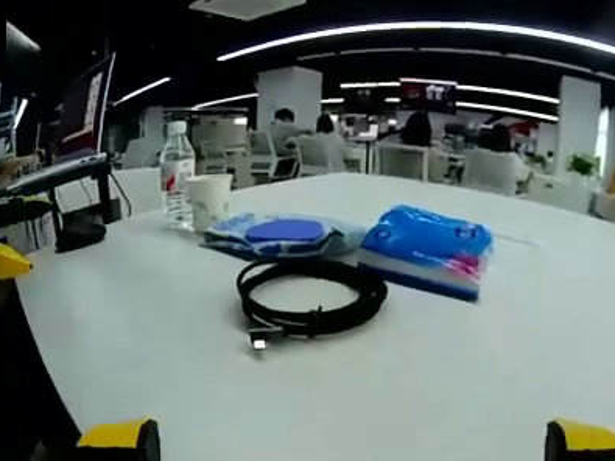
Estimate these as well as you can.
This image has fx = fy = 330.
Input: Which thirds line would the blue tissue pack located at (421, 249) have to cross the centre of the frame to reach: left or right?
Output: left
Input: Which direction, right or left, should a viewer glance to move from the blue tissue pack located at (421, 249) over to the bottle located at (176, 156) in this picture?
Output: left
